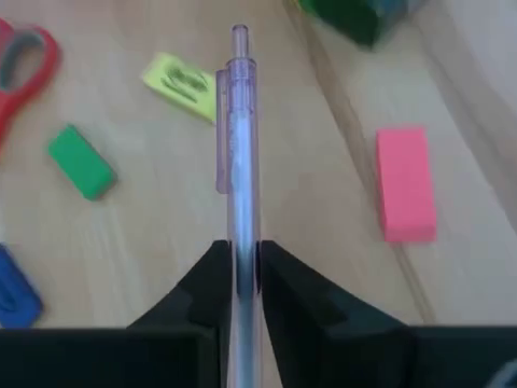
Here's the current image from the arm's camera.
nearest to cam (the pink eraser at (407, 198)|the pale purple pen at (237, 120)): The pale purple pen
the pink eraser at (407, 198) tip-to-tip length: 1.9 inches
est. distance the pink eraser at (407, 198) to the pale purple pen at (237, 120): 3.3 inches
